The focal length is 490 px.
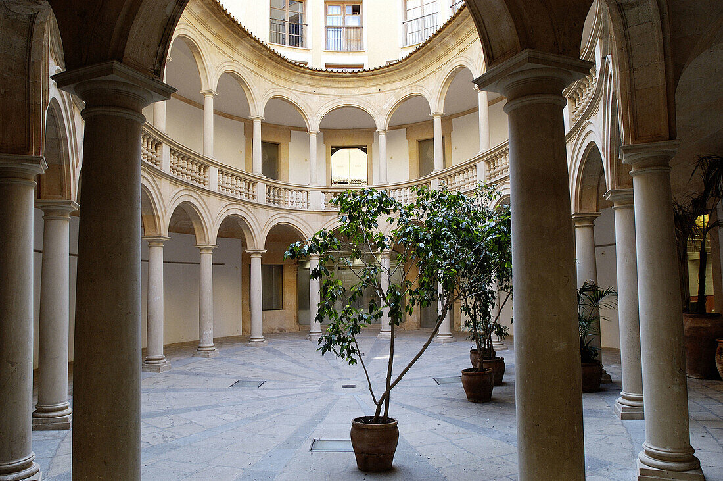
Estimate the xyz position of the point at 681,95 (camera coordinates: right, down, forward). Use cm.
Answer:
(504, -228, 778)

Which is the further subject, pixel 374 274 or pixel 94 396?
pixel 374 274

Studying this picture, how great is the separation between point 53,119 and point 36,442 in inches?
168

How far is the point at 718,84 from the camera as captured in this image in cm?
734

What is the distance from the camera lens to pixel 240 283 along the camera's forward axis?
66.1 ft

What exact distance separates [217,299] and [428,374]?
1107 cm

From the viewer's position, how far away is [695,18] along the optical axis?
463 centimetres

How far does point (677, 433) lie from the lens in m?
4.45

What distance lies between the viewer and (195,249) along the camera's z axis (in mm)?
18391

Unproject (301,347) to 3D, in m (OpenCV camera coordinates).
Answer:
(-1.88, 3.33, 15.45)

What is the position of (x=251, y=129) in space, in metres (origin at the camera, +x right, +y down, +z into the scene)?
(-4.45, -4.46, 19.95)

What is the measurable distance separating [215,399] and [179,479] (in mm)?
3724

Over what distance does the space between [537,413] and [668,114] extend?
10.9ft

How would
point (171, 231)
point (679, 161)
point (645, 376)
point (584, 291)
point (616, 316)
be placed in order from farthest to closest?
point (171, 231) > point (616, 316) > point (679, 161) > point (584, 291) > point (645, 376)

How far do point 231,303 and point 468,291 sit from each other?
47.8 ft

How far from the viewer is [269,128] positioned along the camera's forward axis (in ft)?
68.1

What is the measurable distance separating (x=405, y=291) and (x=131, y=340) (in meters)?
2.74

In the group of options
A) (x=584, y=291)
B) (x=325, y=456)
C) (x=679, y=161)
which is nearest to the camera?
(x=325, y=456)

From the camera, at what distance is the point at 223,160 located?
19016 mm

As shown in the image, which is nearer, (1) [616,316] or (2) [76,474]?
(2) [76,474]

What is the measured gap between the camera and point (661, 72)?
471cm

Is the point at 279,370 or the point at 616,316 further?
the point at 616,316

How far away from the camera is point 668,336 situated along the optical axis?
14.9 ft
